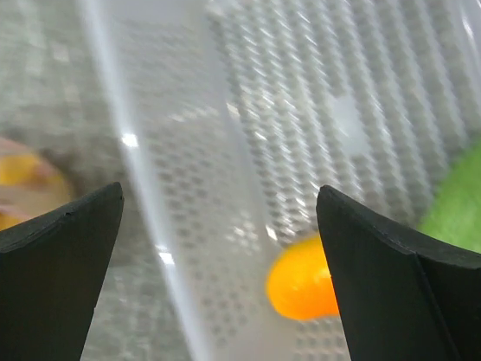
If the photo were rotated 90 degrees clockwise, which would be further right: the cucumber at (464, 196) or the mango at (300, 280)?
The cucumber
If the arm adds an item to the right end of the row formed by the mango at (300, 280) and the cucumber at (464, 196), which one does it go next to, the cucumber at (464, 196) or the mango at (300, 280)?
The cucumber
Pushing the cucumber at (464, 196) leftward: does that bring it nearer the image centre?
Yes
